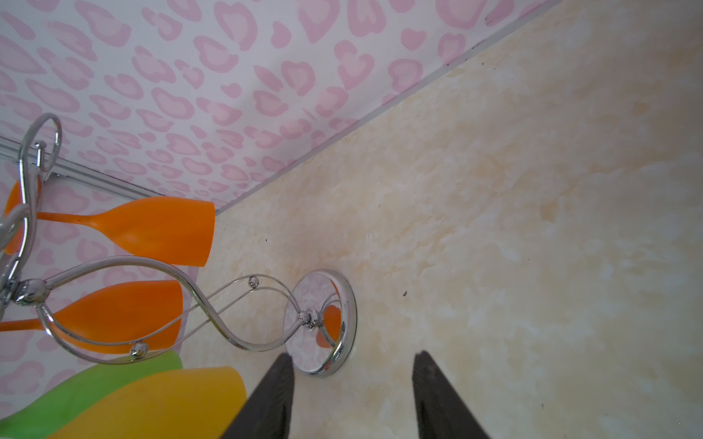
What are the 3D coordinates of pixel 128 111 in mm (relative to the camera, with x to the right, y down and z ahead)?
(-454, -206, 526)

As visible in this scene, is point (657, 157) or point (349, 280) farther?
point (349, 280)

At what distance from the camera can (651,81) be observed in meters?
0.242

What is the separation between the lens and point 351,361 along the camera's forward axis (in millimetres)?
355

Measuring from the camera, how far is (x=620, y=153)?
0.240 meters

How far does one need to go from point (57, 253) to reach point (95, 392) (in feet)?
2.089

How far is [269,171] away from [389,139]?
0.380 m

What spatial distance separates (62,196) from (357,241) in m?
0.790

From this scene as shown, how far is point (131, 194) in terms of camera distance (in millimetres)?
755

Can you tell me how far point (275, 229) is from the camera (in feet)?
1.918

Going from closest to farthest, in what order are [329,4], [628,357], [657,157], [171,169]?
1. [628,357]
2. [657,157]
3. [329,4]
4. [171,169]

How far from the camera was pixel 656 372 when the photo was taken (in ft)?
0.624

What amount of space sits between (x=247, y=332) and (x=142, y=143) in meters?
0.479

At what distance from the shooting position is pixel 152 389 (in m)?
0.197

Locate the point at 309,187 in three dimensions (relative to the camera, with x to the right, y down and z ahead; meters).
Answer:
(-0.088, -0.063, 0.547)

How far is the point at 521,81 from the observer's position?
1.057ft

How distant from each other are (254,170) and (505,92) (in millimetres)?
577

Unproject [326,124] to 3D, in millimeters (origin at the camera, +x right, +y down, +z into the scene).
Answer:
(-53, -188, 547)

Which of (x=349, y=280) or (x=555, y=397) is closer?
(x=555, y=397)

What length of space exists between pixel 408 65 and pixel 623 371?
0.434 meters

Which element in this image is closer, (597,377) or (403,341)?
(597,377)

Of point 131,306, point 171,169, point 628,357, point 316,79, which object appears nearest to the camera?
point 628,357

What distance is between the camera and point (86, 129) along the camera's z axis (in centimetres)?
56.8
